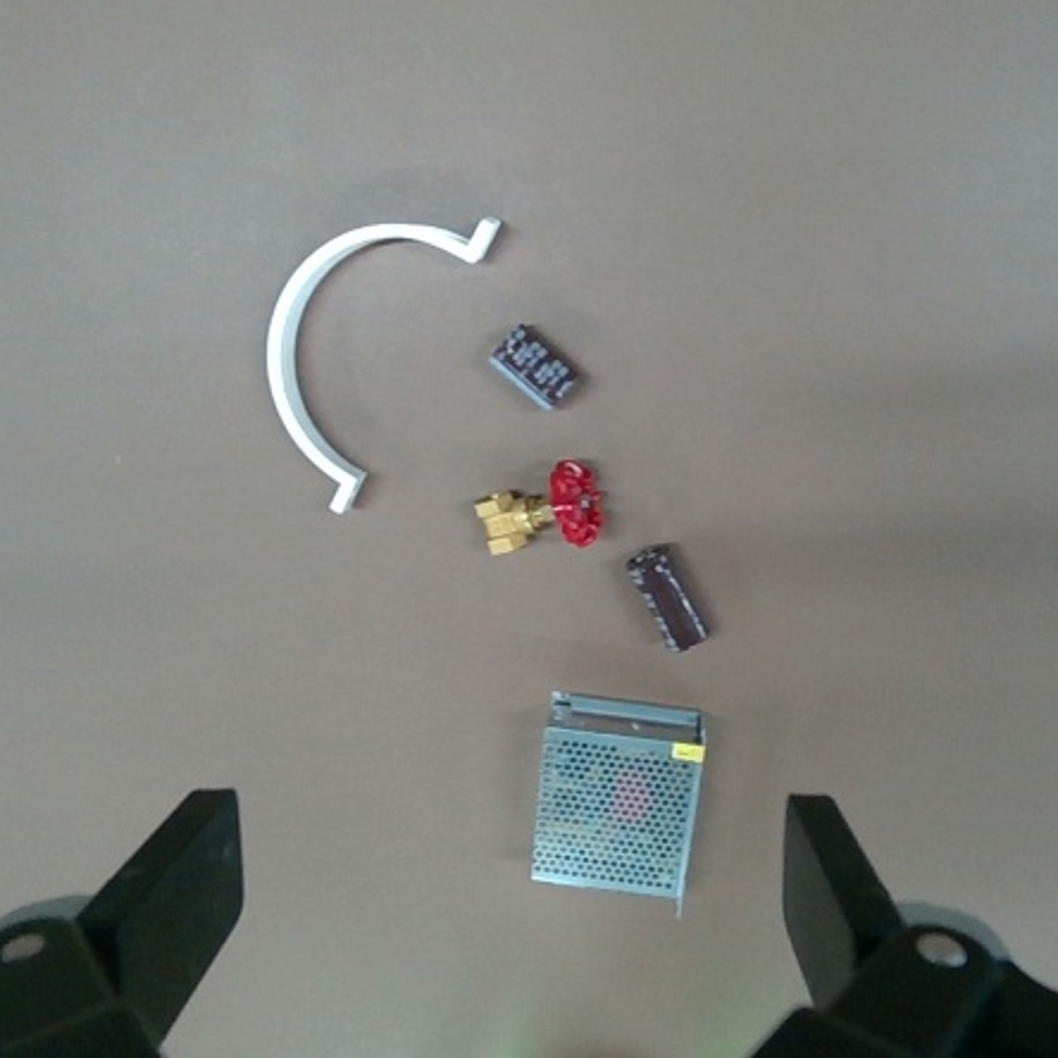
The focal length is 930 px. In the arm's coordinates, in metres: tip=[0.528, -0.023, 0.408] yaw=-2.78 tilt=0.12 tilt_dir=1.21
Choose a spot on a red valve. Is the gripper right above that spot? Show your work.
Red valve: at (575, 496)
Where the gripper would land: (606, 477)
Offset right in the image: about -0.017 m
Offset up in the image: about -0.005 m
Image right, in the arm's axes = (cos(yaw), sin(yaw)) = (cos(-2.78), sin(-2.78)) = (-0.935, -0.354)
Image up, in the arm's axes = (-sin(yaw), cos(yaw)) = (0.354, -0.935)
Move = offset right * image right + offset up * image up = -0.017 * (-0.935, -0.354) + (-0.005) * (0.354, -0.935) = (0.014, 0.011) m
Goal = tip + move = (0.528, -0.023) + (0.014, 0.011) = (0.542, -0.012) m
Length of the move = sqrt(0.014^2 + 0.011^2) = 0.018 m
Lined up (within 0.02 m)? 0.018 < 0.02, so yes
